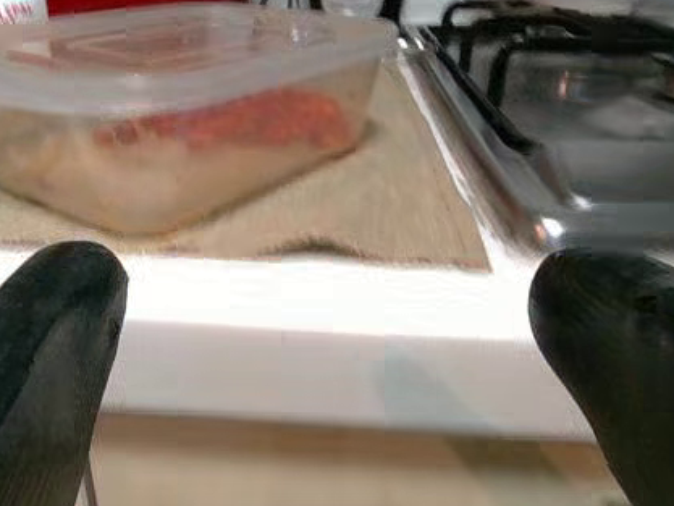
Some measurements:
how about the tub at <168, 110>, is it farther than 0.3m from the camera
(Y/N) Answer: N
